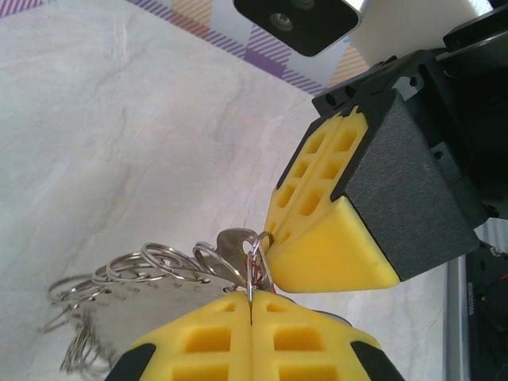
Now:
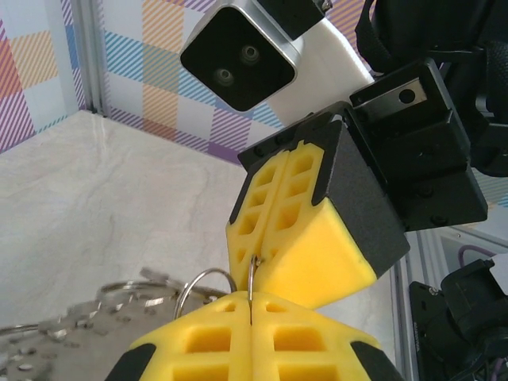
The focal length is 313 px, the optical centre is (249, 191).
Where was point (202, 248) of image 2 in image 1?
[228, 160]
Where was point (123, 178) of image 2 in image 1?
[142, 70]
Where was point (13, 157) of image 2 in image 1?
[13, 25]
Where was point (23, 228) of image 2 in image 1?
[18, 106]
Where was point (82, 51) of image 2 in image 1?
out of view
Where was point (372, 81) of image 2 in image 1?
moved
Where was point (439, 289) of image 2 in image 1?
[503, 250]
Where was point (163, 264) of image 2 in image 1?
[181, 172]
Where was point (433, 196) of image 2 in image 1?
moved
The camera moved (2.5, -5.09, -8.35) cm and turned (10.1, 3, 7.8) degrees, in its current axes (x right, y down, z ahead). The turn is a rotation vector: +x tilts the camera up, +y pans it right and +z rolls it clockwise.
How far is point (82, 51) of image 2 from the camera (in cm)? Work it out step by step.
Match in image 1: out of view, so can't triangulate
Depth by eye ≈ 66.0 cm
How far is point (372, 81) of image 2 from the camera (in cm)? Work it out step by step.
Match in image 1: it moved, so can't triangulate
Depth by eye ≈ 13.9 cm
